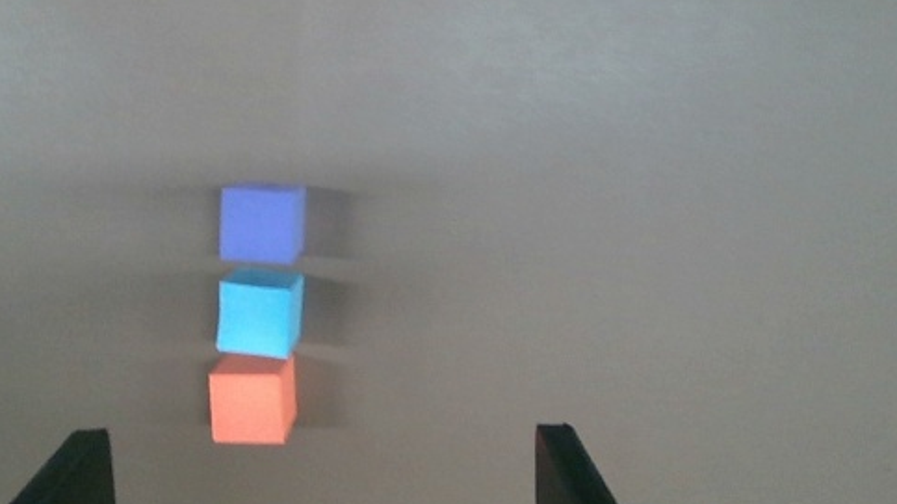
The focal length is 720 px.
Q: Can I get the width of the blue block at (x=262, y=218)? Answer in millimetres.
A: Approximately 68 mm.
Q: Using depth, how far is the sky-blue block at (x=259, y=298) from the orange block at (x=253, y=387)? Answer in millimetres.
A: That's roughly 79 mm.
